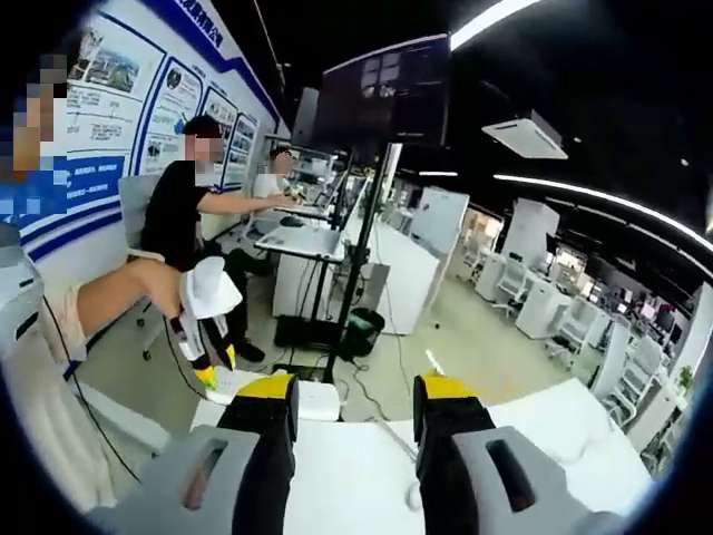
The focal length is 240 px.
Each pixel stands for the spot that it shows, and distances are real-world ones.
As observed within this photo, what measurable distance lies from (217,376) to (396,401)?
1243mm

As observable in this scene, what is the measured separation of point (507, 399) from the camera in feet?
4.631

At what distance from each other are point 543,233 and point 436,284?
4204 mm

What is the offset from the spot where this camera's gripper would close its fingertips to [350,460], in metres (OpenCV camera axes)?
(-0.019, 0.225, 0.136)

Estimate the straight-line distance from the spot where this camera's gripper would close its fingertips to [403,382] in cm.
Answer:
154.4

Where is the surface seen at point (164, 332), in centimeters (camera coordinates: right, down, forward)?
(-129.6, 41.7, 116.0)

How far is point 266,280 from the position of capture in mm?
2365

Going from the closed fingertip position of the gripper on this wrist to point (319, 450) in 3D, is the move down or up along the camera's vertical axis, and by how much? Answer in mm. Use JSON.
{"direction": "down", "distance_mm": 210}

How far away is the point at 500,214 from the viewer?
4.798 metres

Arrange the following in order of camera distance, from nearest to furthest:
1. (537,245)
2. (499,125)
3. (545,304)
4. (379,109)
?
1. (379,109)
2. (499,125)
3. (545,304)
4. (537,245)

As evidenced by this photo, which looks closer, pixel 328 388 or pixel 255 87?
pixel 328 388

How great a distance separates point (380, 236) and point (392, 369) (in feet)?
3.794

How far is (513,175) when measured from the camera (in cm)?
357.0

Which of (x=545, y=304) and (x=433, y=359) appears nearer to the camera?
(x=433, y=359)

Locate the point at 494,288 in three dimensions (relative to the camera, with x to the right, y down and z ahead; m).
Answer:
(2.356, 0.288, 3.497)

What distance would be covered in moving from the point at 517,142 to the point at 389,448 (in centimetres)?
347.7

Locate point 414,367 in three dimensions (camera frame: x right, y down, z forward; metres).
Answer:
(0.454, 0.734, 1.650)

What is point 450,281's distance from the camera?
419.1cm

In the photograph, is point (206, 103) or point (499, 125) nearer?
point (206, 103)

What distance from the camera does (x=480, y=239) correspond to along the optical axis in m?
4.728

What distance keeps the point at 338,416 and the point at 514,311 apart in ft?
12.808

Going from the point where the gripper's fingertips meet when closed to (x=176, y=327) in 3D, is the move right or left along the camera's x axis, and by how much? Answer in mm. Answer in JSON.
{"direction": "left", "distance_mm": 265}

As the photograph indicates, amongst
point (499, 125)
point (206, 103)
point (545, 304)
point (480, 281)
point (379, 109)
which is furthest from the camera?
point (480, 281)

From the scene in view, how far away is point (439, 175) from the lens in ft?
15.637

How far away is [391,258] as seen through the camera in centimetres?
180.5

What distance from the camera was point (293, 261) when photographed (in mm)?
1636

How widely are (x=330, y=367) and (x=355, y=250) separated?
588 mm
